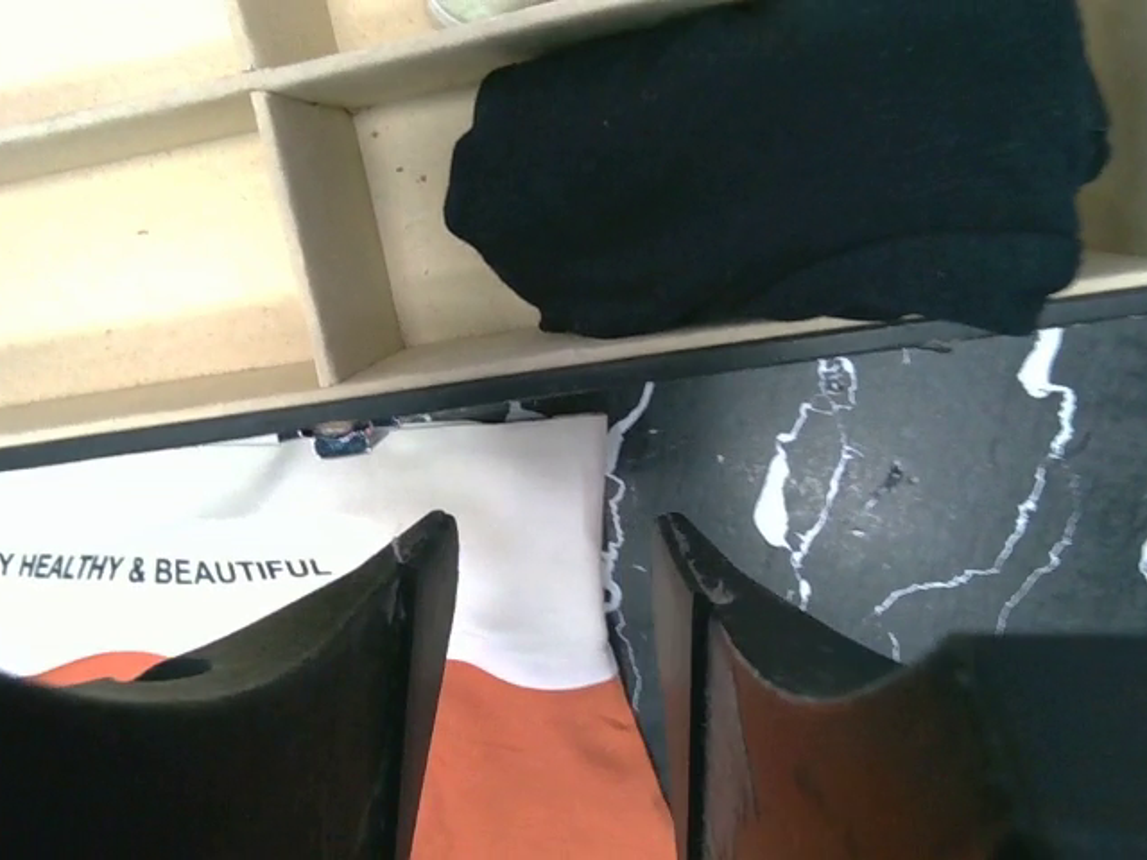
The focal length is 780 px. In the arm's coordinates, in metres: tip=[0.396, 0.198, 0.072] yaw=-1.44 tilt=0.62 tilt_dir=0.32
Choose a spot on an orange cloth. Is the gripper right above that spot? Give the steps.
Orange cloth: pixel (540, 789)
Where the gripper would land: (586, 449)
Error right in the picture ≈ -0.015 m
Error up in the picture ≈ -0.110 m
Picture right, in the arm's axes = (cos(yaw), sin(yaw)) = (cos(-1.44), sin(-1.44)) = (0.130, -0.991)
Picture up, in the arm's axes = (-sin(yaw), cos(yaw)) = (0.991, 0.130)
Move = error right × picture right + error up × picture up = -0.015 × (0.130, -0.991) + (-0.110) × (0.991, 0.130) = (-0.111, 0.001) m
Goal = tip + move = (0.396, 0.198) + (-0.111, 0.001) = (0.285, 0.199) m
Distance to move = √((-0.111)² + 0.001²) = 0.111 m
Lined up (within 0.02 m)? 0.111 ≥ 0.02, so no
